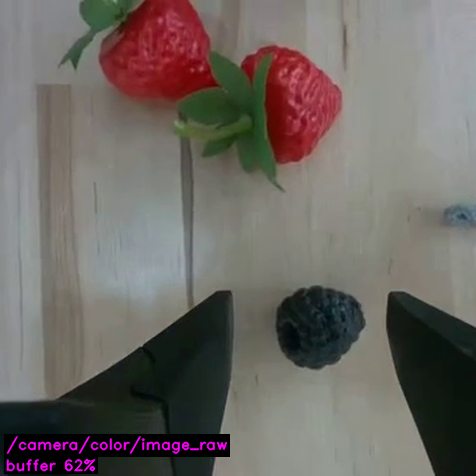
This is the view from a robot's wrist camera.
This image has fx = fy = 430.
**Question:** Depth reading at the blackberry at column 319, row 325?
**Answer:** 4.7 inches

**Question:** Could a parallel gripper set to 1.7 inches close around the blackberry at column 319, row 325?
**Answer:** yes

